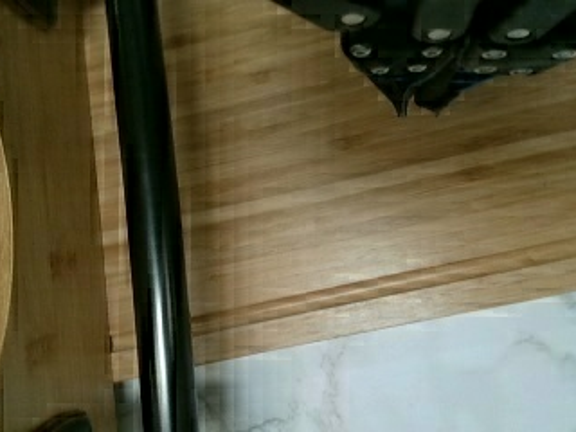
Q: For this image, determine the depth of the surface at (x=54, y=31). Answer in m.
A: 0.275m
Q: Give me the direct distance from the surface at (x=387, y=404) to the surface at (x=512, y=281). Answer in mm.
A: 90mm
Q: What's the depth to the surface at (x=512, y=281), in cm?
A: 26.6cm
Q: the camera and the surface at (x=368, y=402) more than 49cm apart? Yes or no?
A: no
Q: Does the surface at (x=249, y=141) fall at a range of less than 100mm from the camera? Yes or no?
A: no
